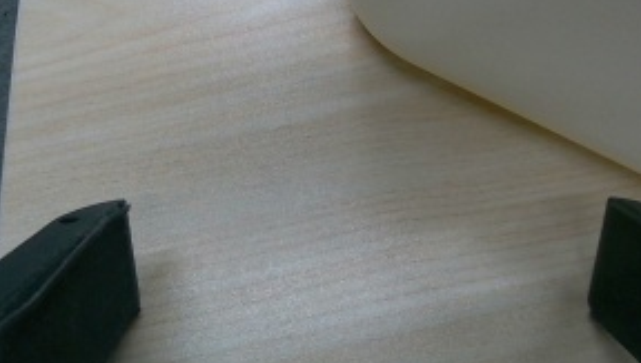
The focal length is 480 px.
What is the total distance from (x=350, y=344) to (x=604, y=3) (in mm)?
74

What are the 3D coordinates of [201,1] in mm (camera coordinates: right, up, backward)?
(-34, 51, -138)

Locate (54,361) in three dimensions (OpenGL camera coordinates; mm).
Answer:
(-34, -23, -61)

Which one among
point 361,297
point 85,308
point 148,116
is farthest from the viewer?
point 148,116

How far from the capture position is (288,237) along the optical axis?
10.5 cm

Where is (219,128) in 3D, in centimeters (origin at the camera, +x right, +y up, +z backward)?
(-2.5, 1.3, -11.8)

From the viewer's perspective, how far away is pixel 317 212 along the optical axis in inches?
4.25

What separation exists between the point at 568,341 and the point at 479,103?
0.192 ft

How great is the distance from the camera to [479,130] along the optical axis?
11.8 cm

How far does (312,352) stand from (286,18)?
0.089 meters

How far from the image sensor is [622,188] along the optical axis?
4.34 inches

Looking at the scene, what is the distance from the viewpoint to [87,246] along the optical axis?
69 mm

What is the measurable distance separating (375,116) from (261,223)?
3.9 centimetres

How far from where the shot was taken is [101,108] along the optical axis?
12.1cm

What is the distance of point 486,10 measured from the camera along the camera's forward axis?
0.298 feet

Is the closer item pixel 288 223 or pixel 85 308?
pixel 85 308

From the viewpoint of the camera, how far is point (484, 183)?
111 mm

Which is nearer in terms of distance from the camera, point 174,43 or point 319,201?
point 319,201

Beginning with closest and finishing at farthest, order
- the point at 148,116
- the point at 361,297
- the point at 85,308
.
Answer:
the point at 85,308 → the point at 361,297 → the point at 148,116

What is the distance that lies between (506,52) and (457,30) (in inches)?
0.43

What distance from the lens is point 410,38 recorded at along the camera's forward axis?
0.110m

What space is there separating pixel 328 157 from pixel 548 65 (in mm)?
50

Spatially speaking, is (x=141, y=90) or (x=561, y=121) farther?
(x=141, y=90)
